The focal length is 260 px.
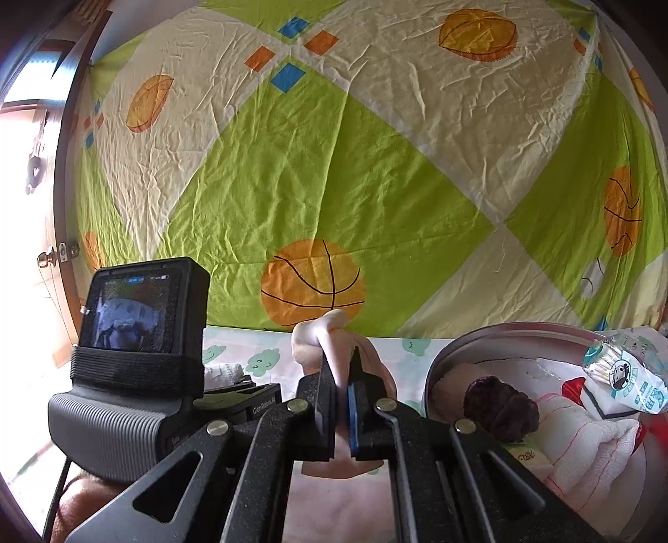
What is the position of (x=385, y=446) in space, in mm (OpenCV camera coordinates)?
(15, 47, 65)

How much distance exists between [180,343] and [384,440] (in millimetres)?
91

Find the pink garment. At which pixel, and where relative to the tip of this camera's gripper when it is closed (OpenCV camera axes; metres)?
[329,334], offset (-0.004, -0.016, -0.017)

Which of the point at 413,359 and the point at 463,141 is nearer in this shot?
the point at 463,141

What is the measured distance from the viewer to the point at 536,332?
23.1 cm

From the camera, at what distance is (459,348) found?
0.224 m

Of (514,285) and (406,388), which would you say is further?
(514,285)

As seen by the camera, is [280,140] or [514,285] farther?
[514,285]

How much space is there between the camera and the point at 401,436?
0.206 feet

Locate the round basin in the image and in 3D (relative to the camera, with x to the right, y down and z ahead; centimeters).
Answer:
(501,329), at (18.0, 4.6, 23.7)

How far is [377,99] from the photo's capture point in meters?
0.242

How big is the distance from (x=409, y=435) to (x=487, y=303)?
0.330 m

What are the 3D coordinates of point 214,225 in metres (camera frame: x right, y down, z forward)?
(-0.175, -0.088, 0.331)

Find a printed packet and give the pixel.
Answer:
(626, 371)

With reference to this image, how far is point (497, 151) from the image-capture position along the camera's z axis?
0.777ft

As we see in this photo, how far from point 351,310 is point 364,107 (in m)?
0.266

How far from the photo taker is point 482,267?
304 millimetres

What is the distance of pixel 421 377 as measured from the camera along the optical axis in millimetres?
277

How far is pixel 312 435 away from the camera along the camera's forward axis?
7.0 cm

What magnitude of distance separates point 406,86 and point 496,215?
195 millimetres
